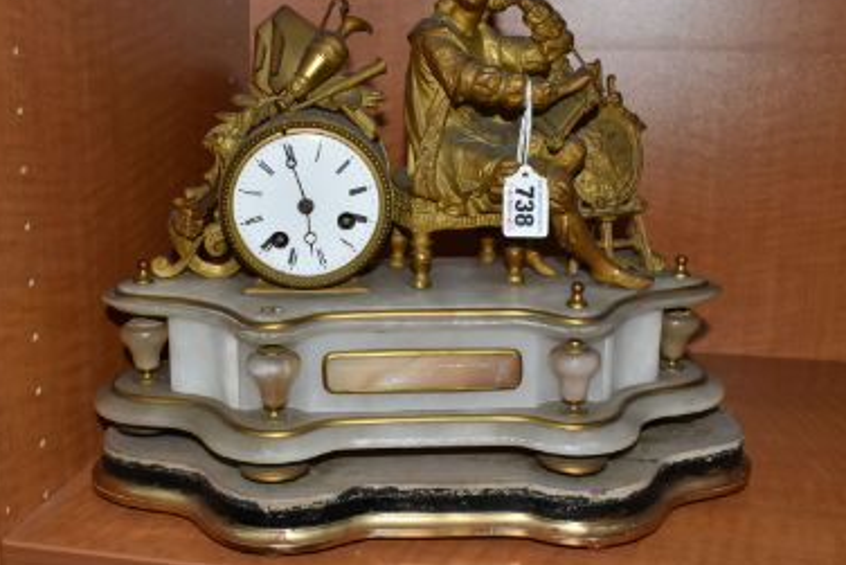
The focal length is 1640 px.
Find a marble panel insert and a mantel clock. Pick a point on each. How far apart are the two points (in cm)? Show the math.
Marble panel insert: at (421, 370), depth ≈ 87.0 cm
Mantel clock: at (406, 329), depth ≈ 86.7 cm
Gap in the image plane ≈ 2.3 cm
Depth gap = 87.0 - 86.7 = 0.3 cm
Total distance = sqrt(gap in the image plane^2 + depth gap^2) = sqrt(2.3^2 + 0.3^2) = 2.3 cm
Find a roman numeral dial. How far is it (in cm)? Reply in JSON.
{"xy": [304, 203], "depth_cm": 88.2}
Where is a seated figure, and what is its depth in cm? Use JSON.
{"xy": [491, 104], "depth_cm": 90.2}
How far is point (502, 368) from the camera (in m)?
0.873
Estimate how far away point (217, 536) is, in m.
0.853
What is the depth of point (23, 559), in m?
0.854
